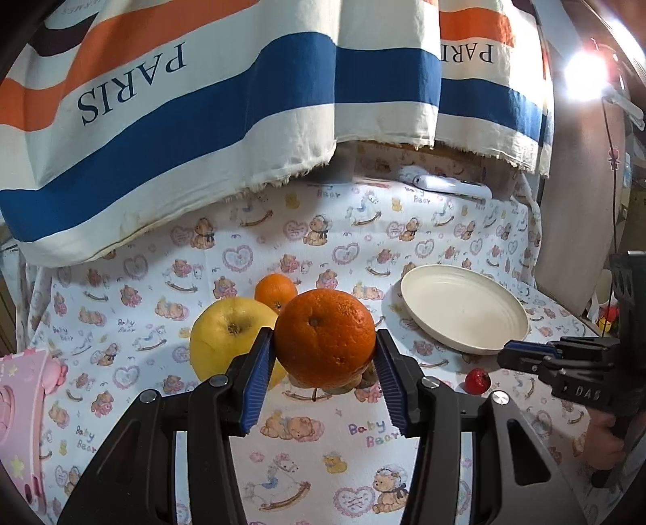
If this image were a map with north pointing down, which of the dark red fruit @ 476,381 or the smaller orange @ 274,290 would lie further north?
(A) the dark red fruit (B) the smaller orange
(A) the dark red fruit
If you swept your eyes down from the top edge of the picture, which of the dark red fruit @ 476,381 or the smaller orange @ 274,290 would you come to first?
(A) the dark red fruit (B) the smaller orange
(B) the smaller orange
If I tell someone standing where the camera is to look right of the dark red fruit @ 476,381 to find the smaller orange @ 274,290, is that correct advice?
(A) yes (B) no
(B) no
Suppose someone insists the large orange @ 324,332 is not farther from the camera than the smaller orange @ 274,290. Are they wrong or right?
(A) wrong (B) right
(B) right
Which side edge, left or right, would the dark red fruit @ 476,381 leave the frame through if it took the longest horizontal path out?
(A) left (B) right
(A) left
